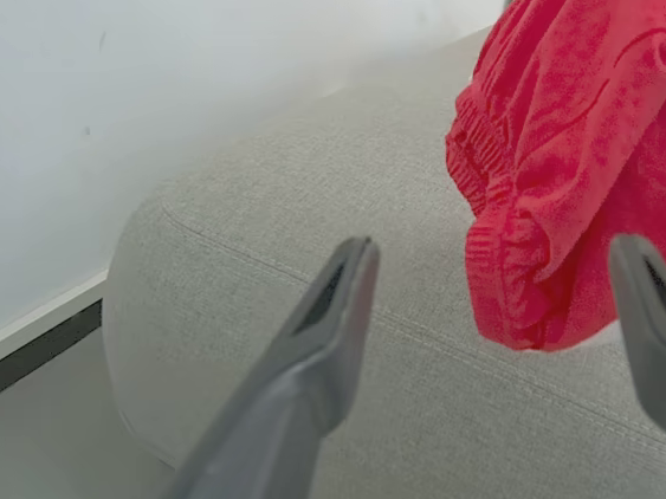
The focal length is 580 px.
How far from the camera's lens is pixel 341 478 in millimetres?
416

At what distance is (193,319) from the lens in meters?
0.441

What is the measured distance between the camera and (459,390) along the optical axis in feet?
1.164

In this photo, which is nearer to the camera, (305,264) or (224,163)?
(305,264)

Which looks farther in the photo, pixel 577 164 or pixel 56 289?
pixel 56 289

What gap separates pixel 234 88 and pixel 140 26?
18.0 cm

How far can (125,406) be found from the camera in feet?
1.741

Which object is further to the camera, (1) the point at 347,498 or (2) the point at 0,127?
(2) the point at 0,127

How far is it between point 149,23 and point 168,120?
4.88 inches

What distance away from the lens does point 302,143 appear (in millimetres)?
508

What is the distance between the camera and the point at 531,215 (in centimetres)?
18.3

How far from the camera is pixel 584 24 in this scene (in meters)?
0.190

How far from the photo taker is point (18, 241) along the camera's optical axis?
680 millimetres

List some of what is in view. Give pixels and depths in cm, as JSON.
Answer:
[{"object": "seat", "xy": [383, 419], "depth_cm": 37.7}]

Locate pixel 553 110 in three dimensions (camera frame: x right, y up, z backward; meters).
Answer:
(0.077, 0.049, -0.192)

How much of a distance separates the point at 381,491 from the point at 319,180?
0.228 m

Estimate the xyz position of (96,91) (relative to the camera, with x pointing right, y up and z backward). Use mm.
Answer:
(-244, 169, -675)

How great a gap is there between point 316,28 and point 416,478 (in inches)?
29.37
